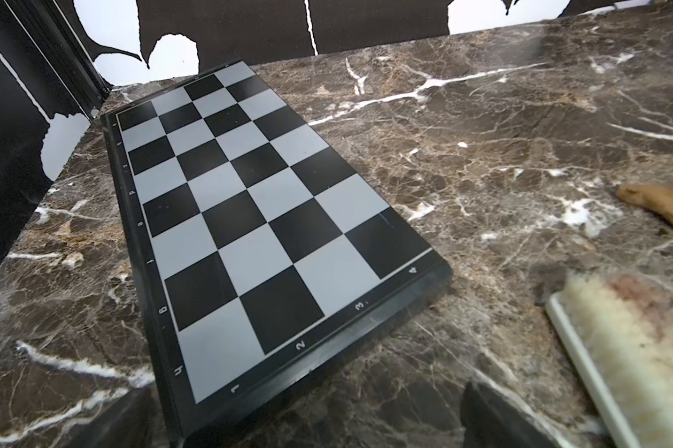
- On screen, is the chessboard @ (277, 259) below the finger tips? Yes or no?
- No.
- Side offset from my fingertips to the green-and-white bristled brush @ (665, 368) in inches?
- Right 5.3 inches.
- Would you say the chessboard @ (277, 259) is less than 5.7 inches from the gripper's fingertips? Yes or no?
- Yes.
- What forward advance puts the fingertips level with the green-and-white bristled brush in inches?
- Roughly 0.7 inches.
